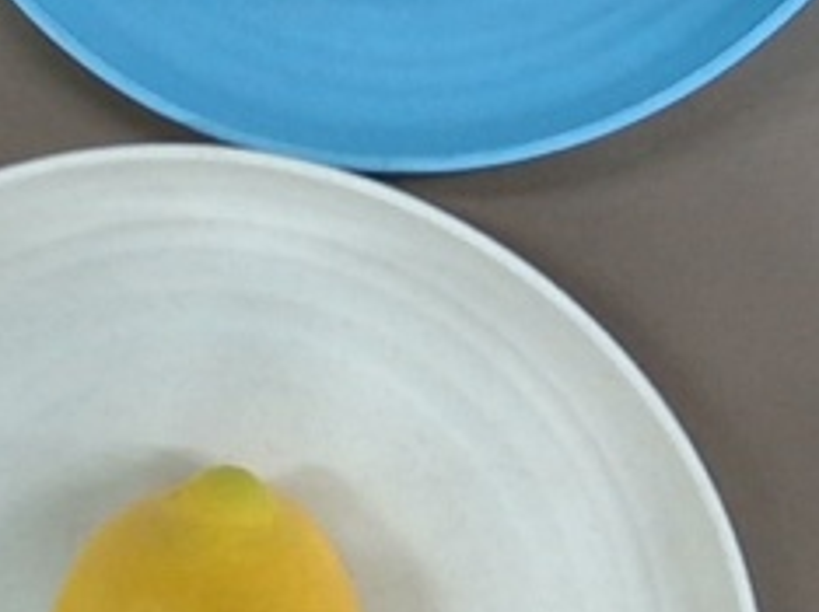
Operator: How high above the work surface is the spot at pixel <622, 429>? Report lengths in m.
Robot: 0.024 m
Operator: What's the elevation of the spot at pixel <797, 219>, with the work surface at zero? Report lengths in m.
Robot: 0.000 m
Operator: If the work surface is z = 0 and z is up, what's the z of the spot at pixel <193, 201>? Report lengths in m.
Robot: 0.023 m
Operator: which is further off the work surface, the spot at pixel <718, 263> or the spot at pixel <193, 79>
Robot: the spot at pixel <193, 79>
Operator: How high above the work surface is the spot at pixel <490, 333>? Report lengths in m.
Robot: 0.021 m
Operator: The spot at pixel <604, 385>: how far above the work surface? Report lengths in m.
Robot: 0.026 m
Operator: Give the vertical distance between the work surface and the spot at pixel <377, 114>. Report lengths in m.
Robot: 0.017 m
